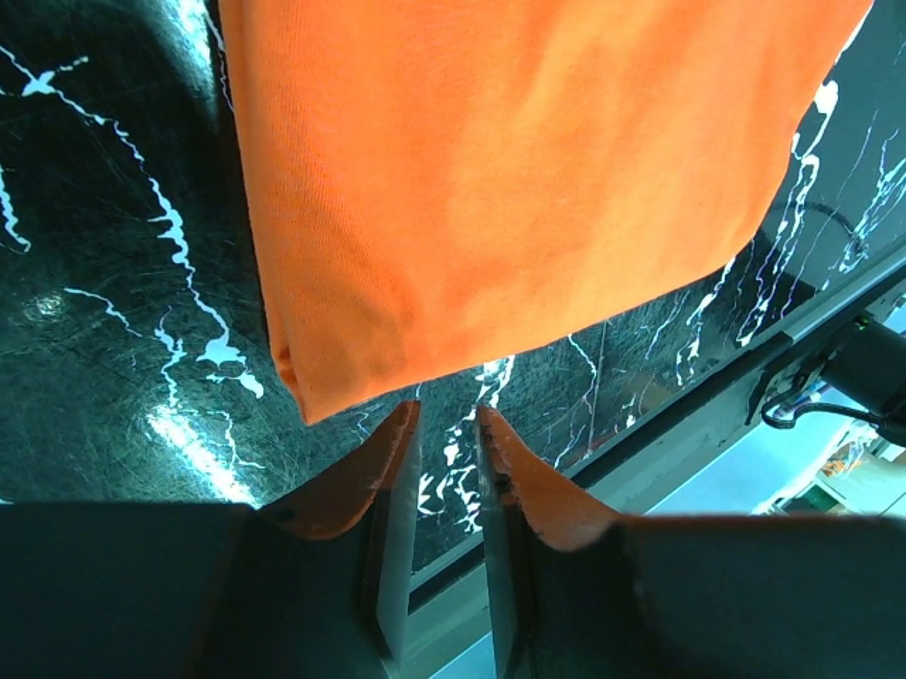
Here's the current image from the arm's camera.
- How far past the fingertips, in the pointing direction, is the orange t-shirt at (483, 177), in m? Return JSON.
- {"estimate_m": 0.03}
